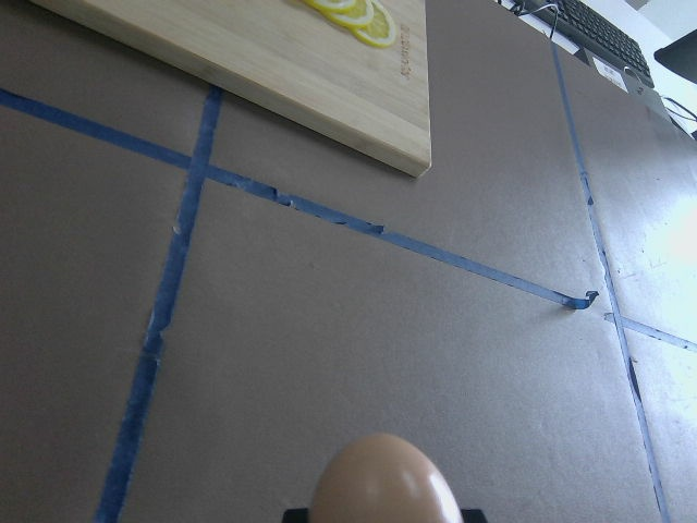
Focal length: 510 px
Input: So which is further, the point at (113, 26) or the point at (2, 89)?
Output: The point at (113, 26) is farther.
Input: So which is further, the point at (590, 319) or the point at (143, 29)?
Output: The point at (590, 319) is farther.
